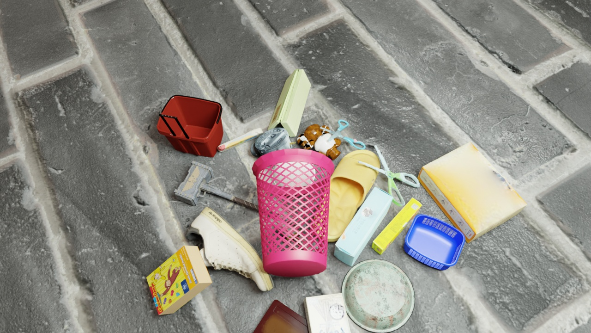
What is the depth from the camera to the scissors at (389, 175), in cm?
101.4
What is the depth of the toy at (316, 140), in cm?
107.9
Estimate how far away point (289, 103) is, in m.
1.098
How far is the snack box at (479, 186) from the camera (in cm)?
98.3
